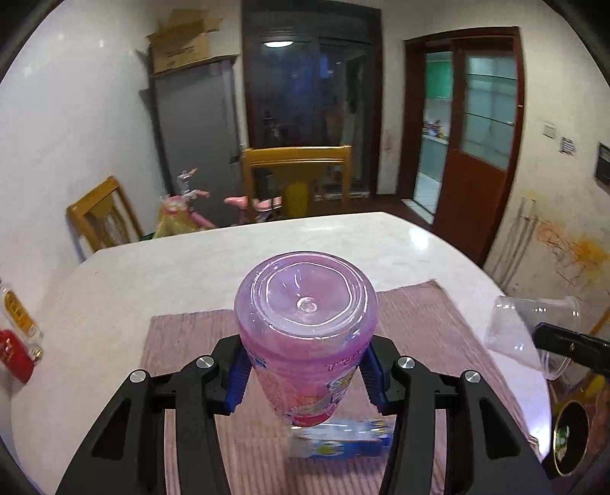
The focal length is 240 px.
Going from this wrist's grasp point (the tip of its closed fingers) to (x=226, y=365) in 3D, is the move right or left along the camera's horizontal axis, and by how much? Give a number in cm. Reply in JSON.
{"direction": "left", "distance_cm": 2.8}

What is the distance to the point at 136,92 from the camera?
3.138 ft

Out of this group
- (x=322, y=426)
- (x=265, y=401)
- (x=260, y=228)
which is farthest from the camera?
(x=260, y=228)

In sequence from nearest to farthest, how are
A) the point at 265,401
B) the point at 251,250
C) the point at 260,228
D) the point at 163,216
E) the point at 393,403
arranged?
1. the point at 393,403
2. the point at 265,401
3. the point at 251,250
4. the point at 260,228
5. the point at 163,216

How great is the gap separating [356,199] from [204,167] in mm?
1873

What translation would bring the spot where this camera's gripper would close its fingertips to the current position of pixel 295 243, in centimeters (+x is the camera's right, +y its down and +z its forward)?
(-2.1, -7.0, 47.1)

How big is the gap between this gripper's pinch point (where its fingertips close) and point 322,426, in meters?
0.17

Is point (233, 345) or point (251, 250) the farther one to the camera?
point (251, 250)

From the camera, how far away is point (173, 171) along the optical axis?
151.1cm

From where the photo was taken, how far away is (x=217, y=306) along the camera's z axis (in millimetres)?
430

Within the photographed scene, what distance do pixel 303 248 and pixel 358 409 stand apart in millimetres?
402

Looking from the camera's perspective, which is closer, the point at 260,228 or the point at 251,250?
the point at 251,250

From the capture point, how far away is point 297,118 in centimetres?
224.9

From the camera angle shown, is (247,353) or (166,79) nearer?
(247,353)

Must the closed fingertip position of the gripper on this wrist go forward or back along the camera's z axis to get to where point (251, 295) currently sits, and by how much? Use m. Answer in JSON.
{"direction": "back", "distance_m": 0.047}

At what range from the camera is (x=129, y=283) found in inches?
18.93

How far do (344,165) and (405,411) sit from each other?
87.3 cm

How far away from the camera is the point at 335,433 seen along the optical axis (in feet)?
0.65

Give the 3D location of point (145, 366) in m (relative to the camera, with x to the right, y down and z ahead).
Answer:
(-0.275, 0.189, 0.308)

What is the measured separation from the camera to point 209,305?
433 mm

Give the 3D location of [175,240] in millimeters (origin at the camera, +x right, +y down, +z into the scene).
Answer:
(-389, -51, 636)

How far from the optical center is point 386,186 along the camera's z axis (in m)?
2.77

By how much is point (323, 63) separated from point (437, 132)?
263.5 cm

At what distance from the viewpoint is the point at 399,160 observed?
101.24 inches

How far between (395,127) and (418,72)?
82.9 centimetres

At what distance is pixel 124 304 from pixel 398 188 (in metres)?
3.04

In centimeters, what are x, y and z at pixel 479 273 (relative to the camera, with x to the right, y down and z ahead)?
(45.0, 4.3, 48.0)
